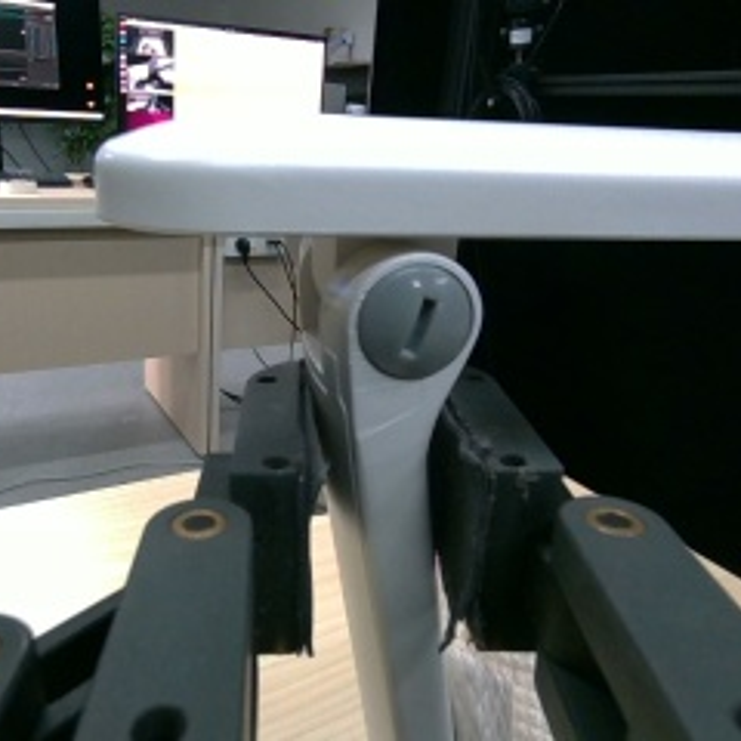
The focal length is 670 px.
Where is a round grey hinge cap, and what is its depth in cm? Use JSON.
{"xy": [415, 316], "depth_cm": 7.7}
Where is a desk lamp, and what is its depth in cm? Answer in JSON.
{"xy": [384, 510], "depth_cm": 8.8}
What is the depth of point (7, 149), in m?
1.932
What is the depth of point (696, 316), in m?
1.165
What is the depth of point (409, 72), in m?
1.464
